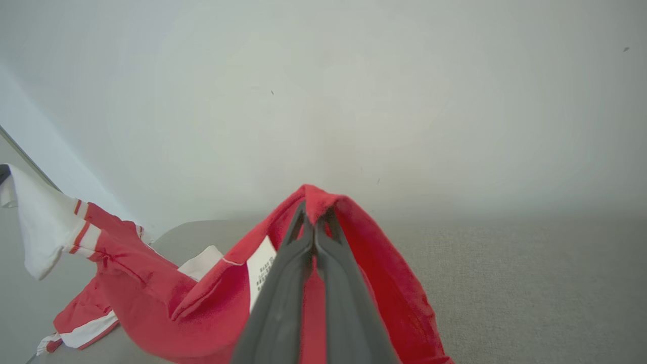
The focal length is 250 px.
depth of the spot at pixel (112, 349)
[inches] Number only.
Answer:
16.4
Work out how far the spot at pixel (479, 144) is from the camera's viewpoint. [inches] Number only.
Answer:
17.4
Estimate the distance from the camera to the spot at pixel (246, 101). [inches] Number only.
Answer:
22.0
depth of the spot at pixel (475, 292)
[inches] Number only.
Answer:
12.2
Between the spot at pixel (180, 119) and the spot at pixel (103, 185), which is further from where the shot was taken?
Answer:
spot at pixel (103, 185)
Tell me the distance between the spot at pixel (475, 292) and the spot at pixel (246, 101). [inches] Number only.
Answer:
22.0
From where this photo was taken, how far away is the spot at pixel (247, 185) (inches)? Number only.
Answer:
28.2
